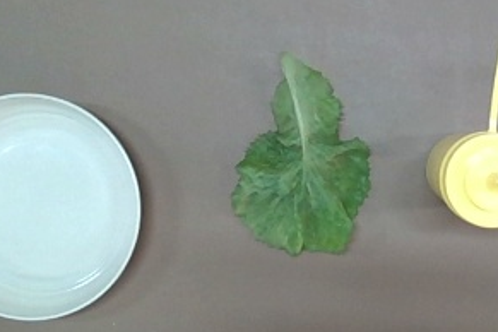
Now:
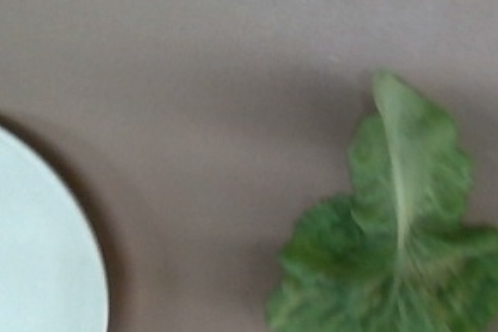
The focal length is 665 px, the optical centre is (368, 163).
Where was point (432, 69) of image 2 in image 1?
[314, 55]
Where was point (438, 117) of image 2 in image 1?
[316, 74]
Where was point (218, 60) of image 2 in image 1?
[196, 62]
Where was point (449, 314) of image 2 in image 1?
[338, 193]
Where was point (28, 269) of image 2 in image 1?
[90, 194]
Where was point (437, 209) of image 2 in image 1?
[322, 128]
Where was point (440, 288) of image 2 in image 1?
[330, 176]
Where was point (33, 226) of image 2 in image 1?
[93, 167]
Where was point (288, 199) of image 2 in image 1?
[241, 137]
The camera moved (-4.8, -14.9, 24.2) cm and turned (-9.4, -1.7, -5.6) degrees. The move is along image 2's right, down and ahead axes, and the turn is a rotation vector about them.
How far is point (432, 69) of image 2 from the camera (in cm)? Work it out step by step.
Same point in image 1: (314, 55)
Lens distortion: small
Corrected for the turn = (314, 55) rotated by (9.4, 1.7, 5.6) degrees = (349, -65)
Disparity in y = -65 − 69 = -134 px
Pixels from centre = -65 − 163 = -228 px
Depth = (focal length × move down − pixels from centre × move ahead) ÷ disparity = (665 × (-14.9) − (-228) × 24.2) ÷ (-134) = (-9908.5 − (-5517.6)) ÷ (-134) = -4390.9 ÷ (-134) = 32.8 cm
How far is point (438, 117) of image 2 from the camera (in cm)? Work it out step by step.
Same point in image 1: (316, 74)
Lens distortion: small
Corrected for the turn = (316, 74) rotated by (9.4, 1.7, 5.6) degrees = (349, -44)
Disparity in y = -44 − 117 = -161 px
Pixels from centre = -44 − 163 = -207 px
Depth = (focal length × move down − pixels from centre × move ahead) ÷ disparity = (665 × (-14.9) − (-207) × 24.2) ÷ (-161) = (-9908.5 − (-5009.4)) ÷ (-161) = -4899.1 ÷ (-161) = 30.4 cm
